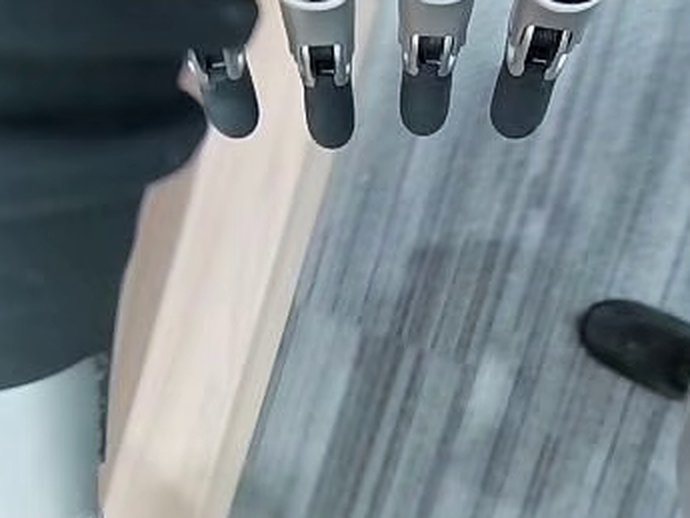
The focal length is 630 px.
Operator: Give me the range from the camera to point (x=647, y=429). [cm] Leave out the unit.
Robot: 56.8
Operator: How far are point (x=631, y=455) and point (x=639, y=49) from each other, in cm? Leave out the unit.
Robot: 36.3
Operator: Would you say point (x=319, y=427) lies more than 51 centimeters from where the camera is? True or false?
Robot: true
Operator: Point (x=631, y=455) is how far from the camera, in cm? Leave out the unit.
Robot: 57.0
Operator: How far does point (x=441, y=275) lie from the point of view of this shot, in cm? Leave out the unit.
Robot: 63.7
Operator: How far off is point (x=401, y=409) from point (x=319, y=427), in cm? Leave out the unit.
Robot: 9.2
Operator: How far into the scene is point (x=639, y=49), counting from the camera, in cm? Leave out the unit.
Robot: 59.3
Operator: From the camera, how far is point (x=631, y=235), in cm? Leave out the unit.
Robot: 58.4
